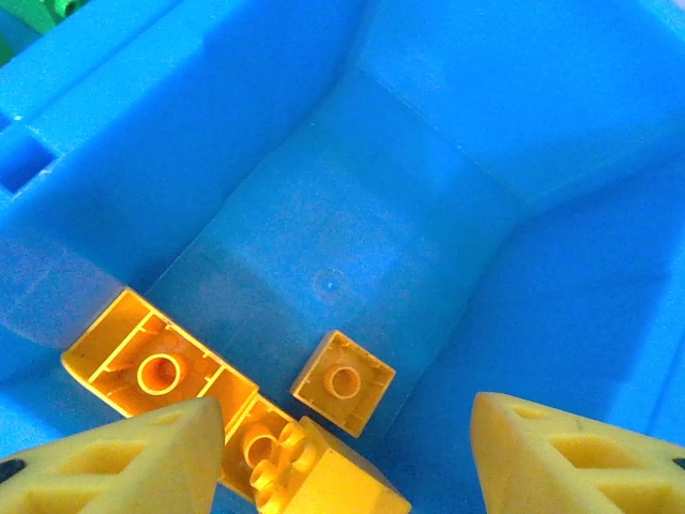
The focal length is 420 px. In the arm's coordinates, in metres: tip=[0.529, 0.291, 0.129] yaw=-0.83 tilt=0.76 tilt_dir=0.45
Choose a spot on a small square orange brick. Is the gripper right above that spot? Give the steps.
Small square orange brick: pixel (343, 379)
Going straight down, the gripper lands at: (295, 399)
Gap right in the picture: about 0.020 m
Gap up in the picture: about 0.007 m
Picture right, in the arm's axes = (cos(yaw), sin(yaw)) = (cos(-0.83), sin(-0.83)) = (0.675, -0.738)
Picture up, in the arm's axes = (-sin(yaw), cos(yaw)) = (0.738, 0.675)
Move = gap right * picture right + gap up * picture up = 0.020 * (0.675, -0.738) + 0.007 * (0.738, 0.675) = (0.019, -0.010) m
Target = tip + move = (0.529, 0.291) + (0.019, -0.010) = (0.548, 0.281) m
Distance to move = sqrt(0.019^2 + (-0.010)^2) = 0.021 m
Lined up (within 0.02 m)? 0.021 >= 0.02, so no
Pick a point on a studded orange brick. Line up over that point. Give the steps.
Studded orange brick: pixel (311, 471)
Going straight down, the gripper lands at: (295, 399)
Gap right in the picture: about -0.001 m
Gap up in the picture: about -0.020 m
Picture right, in the arm's axes = (cos(yaw), sin(yaw)) = (cos(-0.83), sin(-0.83)) = (0.675, -0.738)
Picture up, in the arm's axes = (-sin(yaw), cos(yaw)) = (0.738, 0.675)
Move = gap right * picture right + gap up * picture up = -0.001 * (0.675, -0.738) + (-0.020) * (0.738, 0.675) = (-0.015, -0.013) m
Target = tip + move = (0.529, 0.291) + (-0.015, -0.013) = (0.514, 0.278) m
Distance to move = sqrt((-0.015)^2 + (-0.013)^2) = 0.01985 m
Already lined up (within 0.02 m)? 0.01985 < 0.02, so yes
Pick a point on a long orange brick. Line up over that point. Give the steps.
Long orange brick: pixel (155, 369)
Going straight down, the gripper lands at: (295, 399)
Gap right in the picture: about -0.051 m
Gap up in the picture: about 0.012 m
Picture right, in the arm's axes = (cos(yaw), sin(yaw)) = (cos(-0.83), sin(-0.83)) = (0.675, -0.738)
Picture up, in the arm's axes = (-sin(yaw), cos(yaw)) = (0.738, 0.675)
Move = gap right * picture right + gap up * picture up = -0.051 * (0.675, -0.738) + 0.012 * (0.738, 0.675) = (-0.026, 0.046) m
Target = tip + move = (0.529, 0.291) + (-0.026, 0.046) = (0.503, 0.337) m
Distance to move = sqrt((-0.026)^2 + 0.046^2) = 0.053 m
Already lined up (within 0.02 m)? 0.053 >= 0.02, so no
